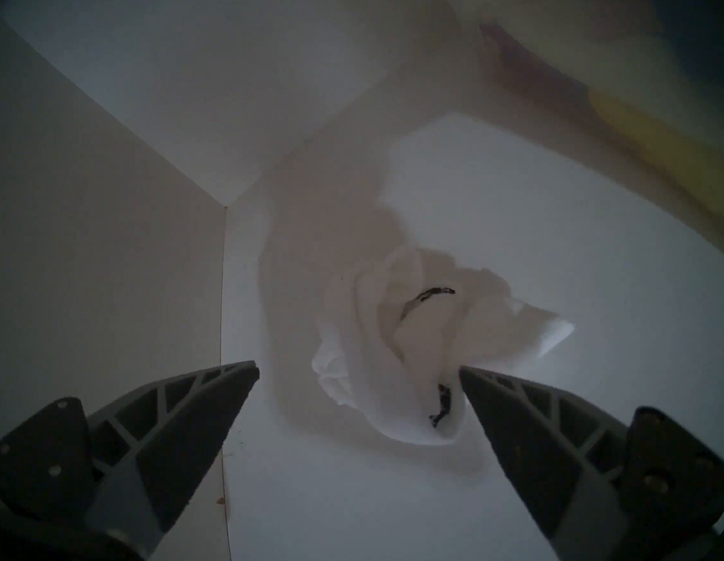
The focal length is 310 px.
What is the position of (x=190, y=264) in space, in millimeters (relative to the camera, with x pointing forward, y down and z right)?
(331, -18, -190)

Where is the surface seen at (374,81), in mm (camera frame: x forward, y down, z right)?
(389, -261, 18)

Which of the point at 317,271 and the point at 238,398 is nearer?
the point at 238,398

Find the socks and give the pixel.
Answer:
(414,341)

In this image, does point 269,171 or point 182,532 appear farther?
point 269,171

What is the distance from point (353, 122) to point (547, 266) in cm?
29.8

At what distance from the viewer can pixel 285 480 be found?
189mm

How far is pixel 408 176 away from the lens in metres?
0.268

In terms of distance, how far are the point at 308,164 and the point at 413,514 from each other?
0.368 meters

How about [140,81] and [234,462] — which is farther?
[140,81]

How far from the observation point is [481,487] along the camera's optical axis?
13.3 centimetres

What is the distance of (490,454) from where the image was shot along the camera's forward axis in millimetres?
138

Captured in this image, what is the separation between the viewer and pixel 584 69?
15.3cm

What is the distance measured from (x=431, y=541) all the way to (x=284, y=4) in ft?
1.577

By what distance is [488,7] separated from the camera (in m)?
0.203

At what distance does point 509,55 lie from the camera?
22.0cm

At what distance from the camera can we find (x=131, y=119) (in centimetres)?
32.9

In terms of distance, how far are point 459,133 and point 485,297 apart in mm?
167
